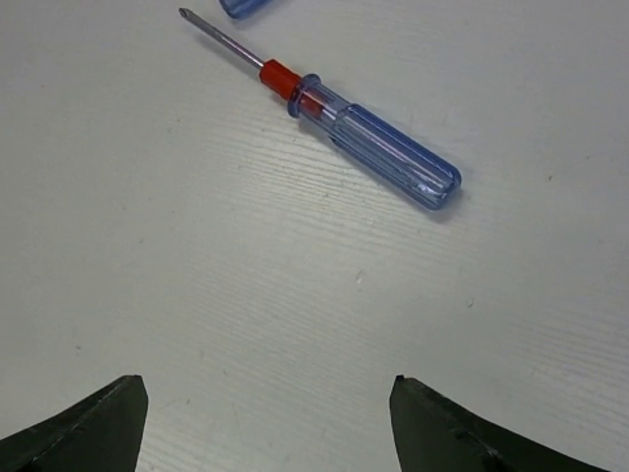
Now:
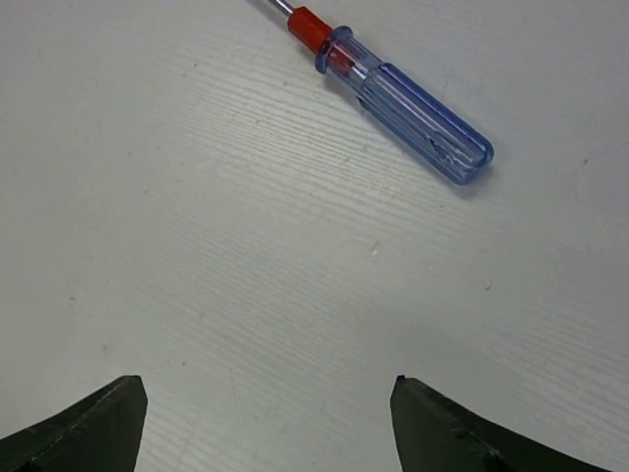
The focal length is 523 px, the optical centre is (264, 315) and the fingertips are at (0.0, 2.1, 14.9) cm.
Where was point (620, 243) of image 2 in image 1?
[592, 252]
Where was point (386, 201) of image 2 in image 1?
[366, 231]
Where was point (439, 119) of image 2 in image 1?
[406, 151]
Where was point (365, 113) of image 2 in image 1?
[339, 151]
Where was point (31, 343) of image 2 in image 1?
[41, 393]
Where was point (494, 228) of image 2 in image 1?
[470, 247]
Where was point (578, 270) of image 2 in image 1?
[554, 281]
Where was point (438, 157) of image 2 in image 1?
[410, 187]
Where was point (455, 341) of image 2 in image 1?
[445, 359]
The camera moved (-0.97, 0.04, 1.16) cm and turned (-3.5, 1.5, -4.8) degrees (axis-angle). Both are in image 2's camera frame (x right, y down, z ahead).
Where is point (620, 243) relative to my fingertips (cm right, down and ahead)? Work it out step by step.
Same point in image 1: (592, 252)
Lens distortion: small
Corrected for the turn = (592, 252) rotated by (3.5, -1.5, 4.8) degrees = (581, 248)
Disparity in x = 581 - 620 = -39 px
Pixels from centre = 581 - 264 = 317 px
Depth = (focal length * move right - pixels from centre * move ahead) / disparity = (523 * (-0.97) - 317 * 1.16) / (-39) = (-507.31 - 367.72) / (-39) = -875.03 / (-39) = 22.4 cm
Right of the camera ~ 15.5 cm
Down from the camera ~ -3.1 cm
From the fingertips = (right, down, depth) - fingertips = (15.5, -3.1, 22.4) - (0.0, 2.1, 14.9) = (15.5, -5.2, 7.5) cm
Is that point where the fingertips would close? no
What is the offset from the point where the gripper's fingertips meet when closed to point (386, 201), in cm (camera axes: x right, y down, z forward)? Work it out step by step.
Same point in image 1: (366, 231)
Lens distortion: small
Corrected for the turn = (366, 231) rotated by (3.5, -1.5, 4.8) degrees = (361, 207)
Disparity in x = 361 - 386 = -25 px
Pixels from centre = 361 - 264 = 97 px
Depth = (focal length * move right - pixels from centre * move ahead) / disparity = (523 * (-0.97) - 97 * 1.16) / (-25) = (-507.31 - 112.52) / (-25) = -619.83 / (-25) = 24.8 cm
Right of the camera = (x - centre x) * depth / focal length = (386 - 264) * 24.8 / 523 = 5.8 cm
Down from the camera = (y - centre y) * depth / focal length = (201 - 315) * 24.8 / 523 = -5.4 cm
From the fingertips = (right, down, depth) - fingertips = (5.8, -5.4, 24.8) - (0.0, 2.1, 14.9) = (5.8, -7.5, 9.9) cm
Is that point where the fingertips would close? no
